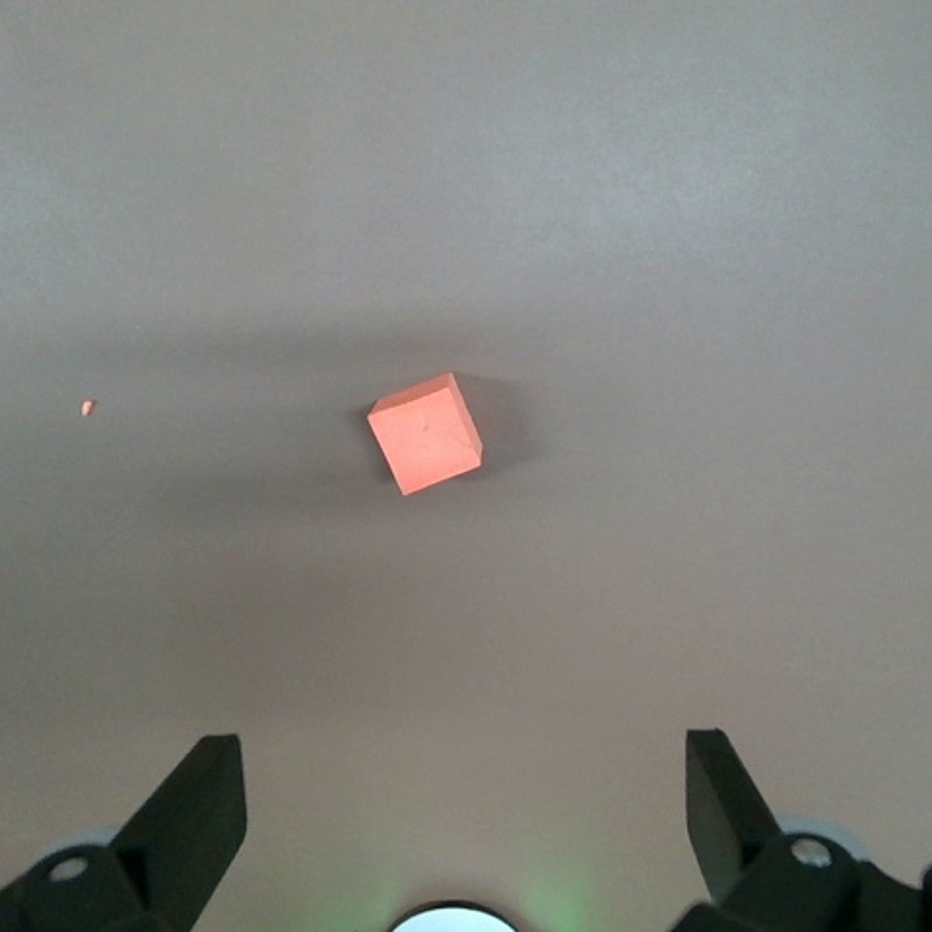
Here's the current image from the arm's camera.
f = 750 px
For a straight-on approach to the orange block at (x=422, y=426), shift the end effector five centimetres left and five centimetres up.
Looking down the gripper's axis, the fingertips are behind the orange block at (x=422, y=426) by thirty-six centimetres.
